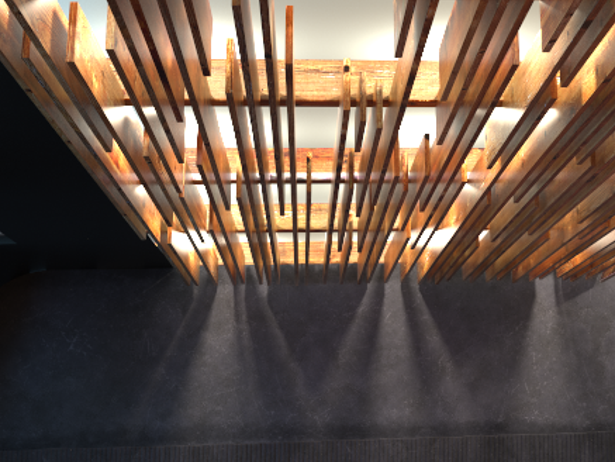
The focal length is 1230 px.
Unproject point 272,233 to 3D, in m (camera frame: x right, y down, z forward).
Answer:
(-0.20, 0.00, 7.53)

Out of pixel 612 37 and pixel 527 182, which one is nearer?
pixel 612 37

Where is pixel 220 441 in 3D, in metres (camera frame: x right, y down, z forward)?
(-0.63, 1.57, 9.86)

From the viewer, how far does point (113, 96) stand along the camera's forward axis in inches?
193

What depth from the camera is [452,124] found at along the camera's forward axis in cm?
525

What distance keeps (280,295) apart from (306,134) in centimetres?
252

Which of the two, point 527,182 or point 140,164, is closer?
point 140,164

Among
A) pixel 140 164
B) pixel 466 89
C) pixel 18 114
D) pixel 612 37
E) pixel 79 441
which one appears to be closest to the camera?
pixel 612 37

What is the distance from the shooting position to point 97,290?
10052mm

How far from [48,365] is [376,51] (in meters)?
4.88

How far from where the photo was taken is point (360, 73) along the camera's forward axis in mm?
4894

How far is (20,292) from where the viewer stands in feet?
33.0

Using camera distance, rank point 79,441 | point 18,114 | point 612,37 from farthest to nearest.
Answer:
point 79,441
point 18,114
point 612,37

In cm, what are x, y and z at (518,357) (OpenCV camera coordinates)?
(169, 100, 996)

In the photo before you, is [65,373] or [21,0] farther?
[65,373]

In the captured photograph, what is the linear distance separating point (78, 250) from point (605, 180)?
3976 millimetres

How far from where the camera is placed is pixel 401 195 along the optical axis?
6.36 metres

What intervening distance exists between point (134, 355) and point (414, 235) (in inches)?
119

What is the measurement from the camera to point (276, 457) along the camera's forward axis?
982 cm

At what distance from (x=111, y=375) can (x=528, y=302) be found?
129 inches

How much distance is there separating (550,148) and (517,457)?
16.6 ft

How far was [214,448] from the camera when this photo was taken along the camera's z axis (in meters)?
9.84

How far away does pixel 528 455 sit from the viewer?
32.2 feet
